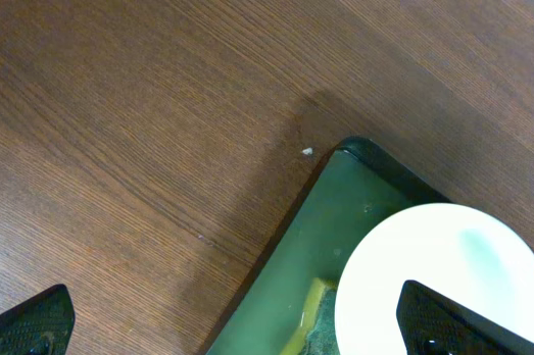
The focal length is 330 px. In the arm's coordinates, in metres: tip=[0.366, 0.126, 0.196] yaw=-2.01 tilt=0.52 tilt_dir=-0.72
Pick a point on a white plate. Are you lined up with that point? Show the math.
White plate: at (442, 245)
Going straight down, the gripper lands at: (200, 232)
Error right in the image ~ 0.231 m
Error up in the image ~ -0.013 m
Image right, in the arm's axes = (cos(yaw), sin(yaw)) = (cos(-2.01), sin(-2.01)) = (-0.425, -0.905)
Image up, in the arm's axes = (-sin(yaw), cos(yaw)) = (0.905, -0.425)
Move = error right * image right + error up * image up = 0.231 * (-0.425, -0.905) + (-0.013) * (0.905, -0.425) = (-0.110, -0.204) m
Target = tip + move = (0.366, 0.126) + (-0.110, -0.204) = (0.256, -0.078) m
Distance to move = sqrt((-0.110)**2 + (-0.204)**2) = 0.232 m
Lined up (within 0.02 m)? 0.232 >= 0.02, so no
